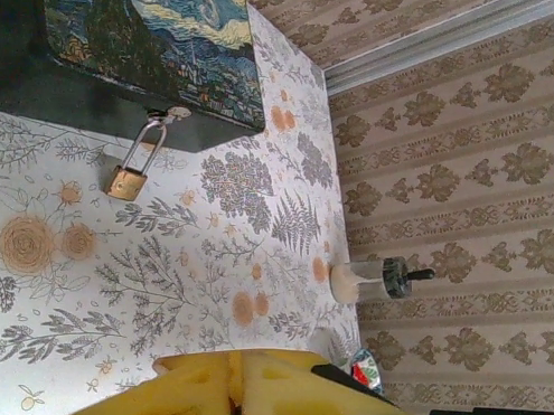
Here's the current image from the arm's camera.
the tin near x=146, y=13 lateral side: left
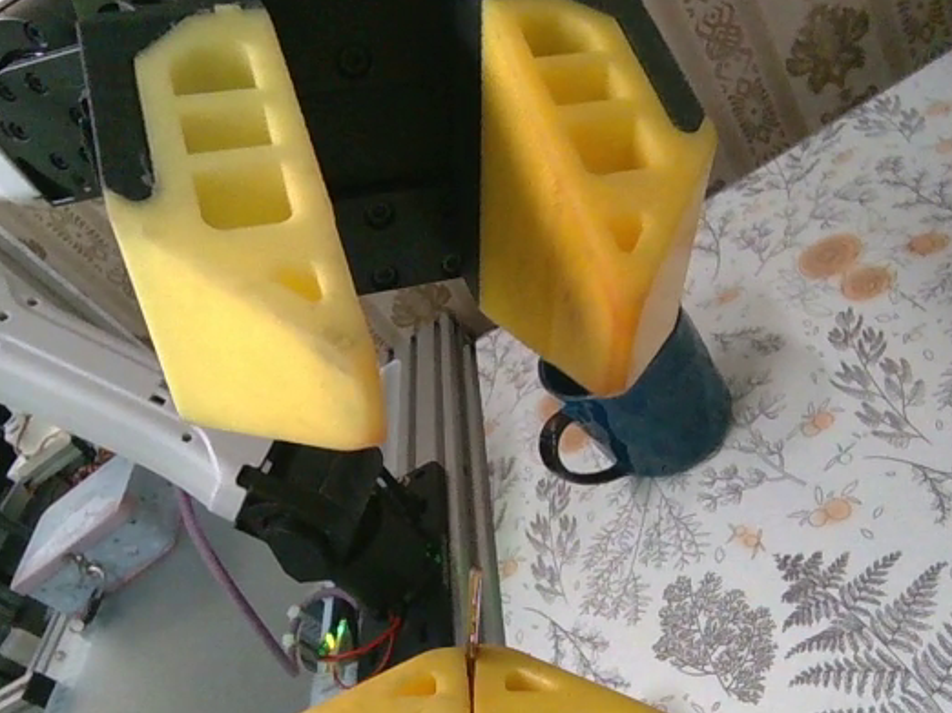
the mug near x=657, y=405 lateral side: right
